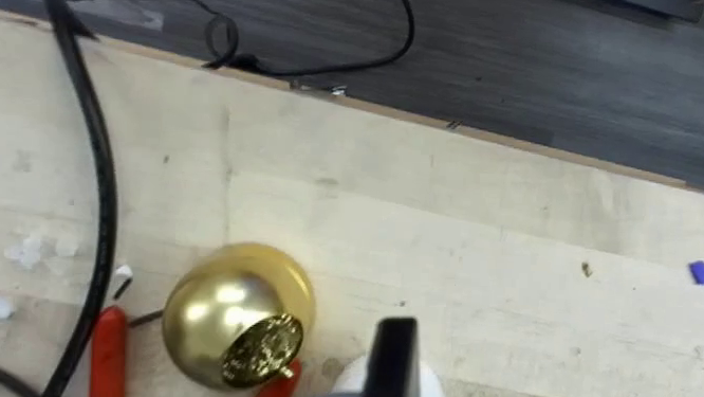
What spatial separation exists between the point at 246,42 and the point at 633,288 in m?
1.03

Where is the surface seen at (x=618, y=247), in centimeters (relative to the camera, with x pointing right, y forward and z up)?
(14.9, 41.6, -2.6)

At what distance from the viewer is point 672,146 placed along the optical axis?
1.33 metres

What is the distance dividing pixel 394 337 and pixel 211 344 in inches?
9.69

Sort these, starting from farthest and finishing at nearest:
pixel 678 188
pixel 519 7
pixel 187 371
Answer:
1. pixel 519 7
2. pixel 678 188
3. pixel 187 371

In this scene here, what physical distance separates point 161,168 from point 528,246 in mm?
198

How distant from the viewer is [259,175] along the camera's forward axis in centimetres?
42.6

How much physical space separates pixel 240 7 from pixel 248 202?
97.0 centimetres

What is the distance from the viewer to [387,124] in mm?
419

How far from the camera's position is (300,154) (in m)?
0.42

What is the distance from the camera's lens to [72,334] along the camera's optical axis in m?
0.45

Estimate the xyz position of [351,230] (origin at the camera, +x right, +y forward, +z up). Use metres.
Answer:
(0.000, 0.427, -0.017)

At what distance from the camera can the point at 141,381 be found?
17.66 inches

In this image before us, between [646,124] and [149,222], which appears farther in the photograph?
[646,124]

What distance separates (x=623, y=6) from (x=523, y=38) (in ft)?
0.59

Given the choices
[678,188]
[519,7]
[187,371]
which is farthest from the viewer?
[519,7]

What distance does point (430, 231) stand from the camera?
1.389ft

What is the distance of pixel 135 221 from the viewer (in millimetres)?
434

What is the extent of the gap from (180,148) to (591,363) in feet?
0.83

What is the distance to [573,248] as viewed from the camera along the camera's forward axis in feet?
1.37

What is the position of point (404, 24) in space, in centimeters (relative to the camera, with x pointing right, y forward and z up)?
(9.1, 132.8, 28.8)
